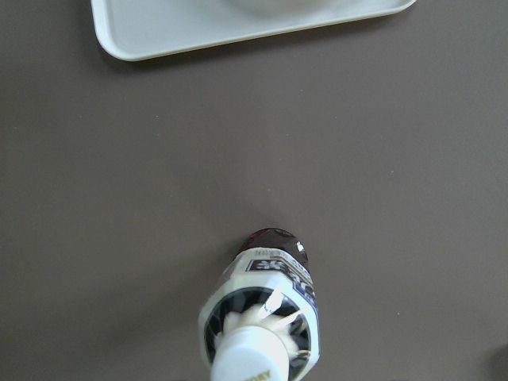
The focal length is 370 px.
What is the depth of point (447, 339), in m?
0.339
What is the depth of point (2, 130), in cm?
37.0
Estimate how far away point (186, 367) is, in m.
0.360
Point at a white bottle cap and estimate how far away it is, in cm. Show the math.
Pixel: (251, 353)
Endpoints: (217, 353), (286, 353)
Apparent span = 286 - 217 = 69 px
Real span: about 2.9 cm
Depth = focal length * real span / apparent span = 370 * 2.9 / 69 = 15.6 cm
